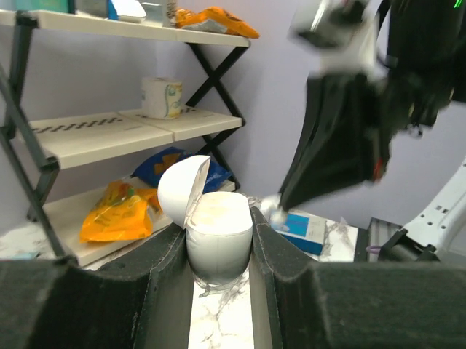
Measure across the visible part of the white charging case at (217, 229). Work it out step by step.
Real size ≈ 4.8 cm
Endpoints: (182, 160), (240, 275)
Size in pixels = √((240 − 182)² + (275 − 160)²) = 129 px
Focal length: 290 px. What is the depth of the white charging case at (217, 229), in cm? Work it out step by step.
Depth = focal length × real size / size in pixels = 290 × 4.8 / 129 = 10.8 cm
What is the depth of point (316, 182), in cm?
25.8
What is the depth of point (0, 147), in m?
0.570
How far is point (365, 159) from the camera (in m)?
0.250
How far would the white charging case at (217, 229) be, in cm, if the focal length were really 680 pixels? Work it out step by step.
Depth = focal length × real size / size in pixels = 680 × 4.8 / 129 = 25.3 cm
